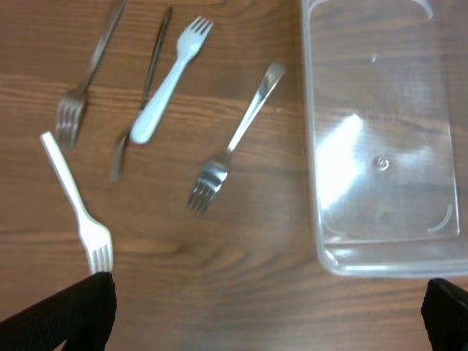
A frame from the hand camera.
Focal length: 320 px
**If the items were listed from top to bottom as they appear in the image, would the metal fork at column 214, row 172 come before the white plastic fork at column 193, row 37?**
no

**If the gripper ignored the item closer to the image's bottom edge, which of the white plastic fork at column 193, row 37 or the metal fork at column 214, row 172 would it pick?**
the white plastic fork

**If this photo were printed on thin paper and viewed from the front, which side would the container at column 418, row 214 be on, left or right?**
right

